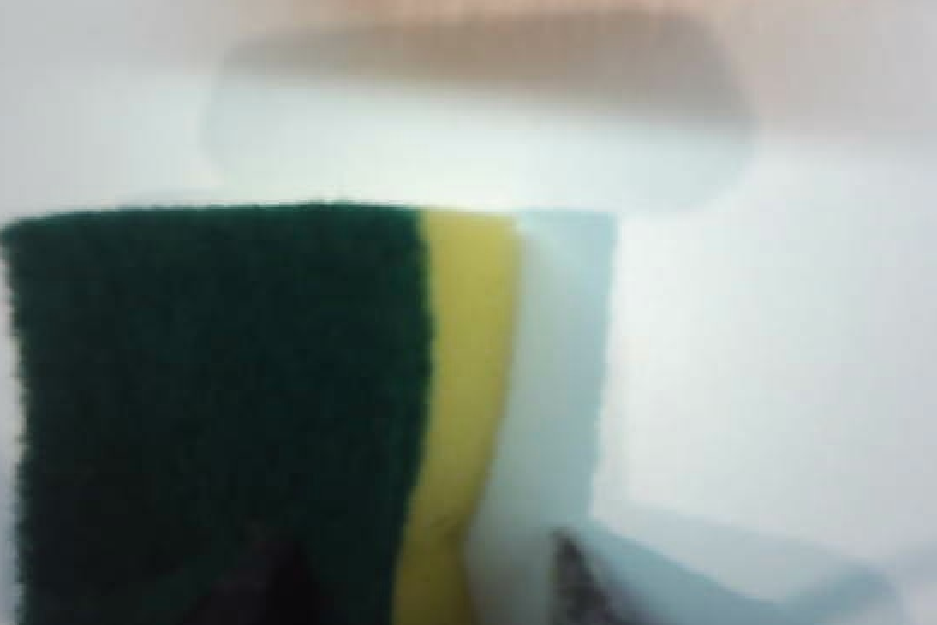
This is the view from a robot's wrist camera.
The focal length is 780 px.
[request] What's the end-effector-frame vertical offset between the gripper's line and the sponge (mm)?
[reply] up: 13 mm
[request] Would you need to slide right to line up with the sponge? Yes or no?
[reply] no
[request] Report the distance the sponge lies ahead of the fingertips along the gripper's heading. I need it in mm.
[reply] 8 mm
